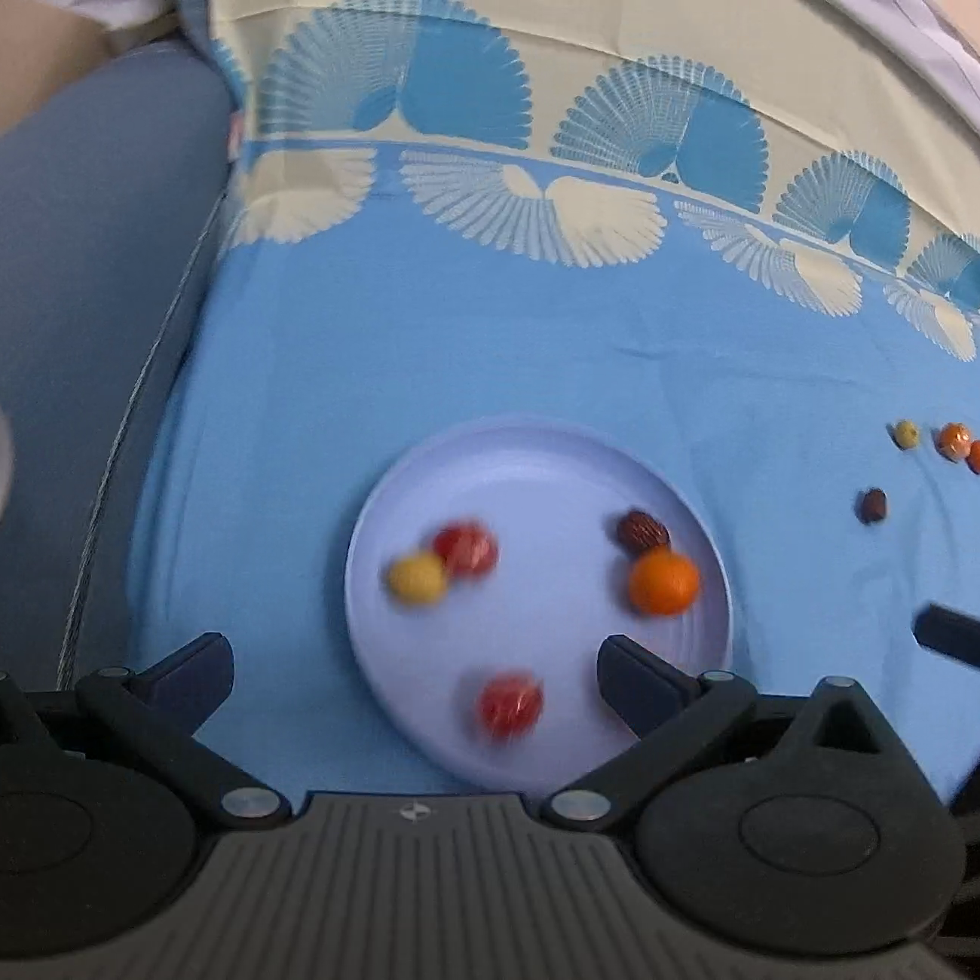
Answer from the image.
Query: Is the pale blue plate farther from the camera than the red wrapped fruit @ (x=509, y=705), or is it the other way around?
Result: the pale blue plate
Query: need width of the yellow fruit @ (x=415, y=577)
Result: 2.9 cm
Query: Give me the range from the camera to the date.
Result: 32.2 cm
